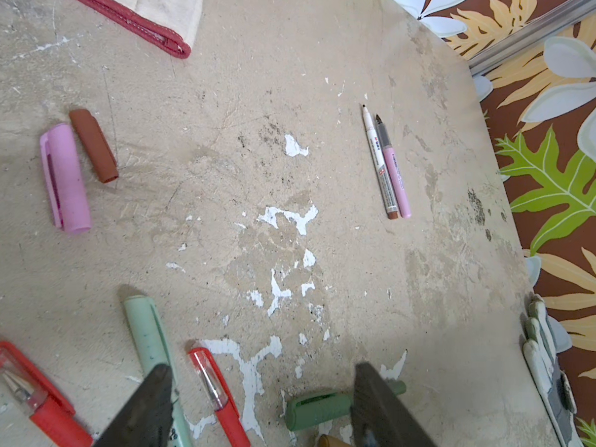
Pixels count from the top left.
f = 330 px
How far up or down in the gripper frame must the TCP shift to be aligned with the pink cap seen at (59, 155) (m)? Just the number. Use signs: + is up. 0.025
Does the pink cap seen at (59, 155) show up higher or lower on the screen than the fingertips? higher
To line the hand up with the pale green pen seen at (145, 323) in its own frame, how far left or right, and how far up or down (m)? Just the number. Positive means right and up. (-0.065, -0.053)
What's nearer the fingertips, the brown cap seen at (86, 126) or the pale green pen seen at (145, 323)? pale green pen
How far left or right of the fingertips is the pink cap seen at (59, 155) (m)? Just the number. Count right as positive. -0.111
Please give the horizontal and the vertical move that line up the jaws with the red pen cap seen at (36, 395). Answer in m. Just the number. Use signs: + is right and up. (-0.104, -0.057)
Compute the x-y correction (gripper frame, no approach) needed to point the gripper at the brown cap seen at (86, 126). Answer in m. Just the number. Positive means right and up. (-0.103, 0.034)
